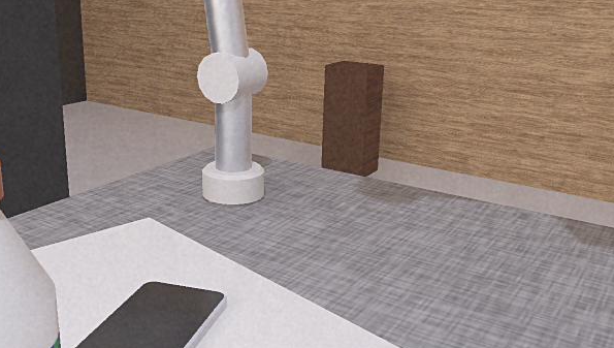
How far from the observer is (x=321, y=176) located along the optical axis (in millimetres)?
840

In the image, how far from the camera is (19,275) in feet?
0.841

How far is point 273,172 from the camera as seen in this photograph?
2.778 ft

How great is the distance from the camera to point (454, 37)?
2818 mm

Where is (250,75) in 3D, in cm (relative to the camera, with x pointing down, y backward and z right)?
(-10.0, -70.0, -5.8)

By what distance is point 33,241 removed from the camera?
0.630 meters

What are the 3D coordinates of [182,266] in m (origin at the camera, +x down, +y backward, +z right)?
(0.080, -0.588, -0.107)

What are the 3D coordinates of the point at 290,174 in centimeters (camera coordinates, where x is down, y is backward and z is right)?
(0.0, -84.5, -2.0)

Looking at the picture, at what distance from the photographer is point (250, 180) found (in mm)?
725

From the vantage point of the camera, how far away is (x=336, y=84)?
2771 millimetres

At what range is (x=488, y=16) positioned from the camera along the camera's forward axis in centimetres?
272.3

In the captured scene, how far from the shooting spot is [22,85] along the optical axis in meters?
1.047
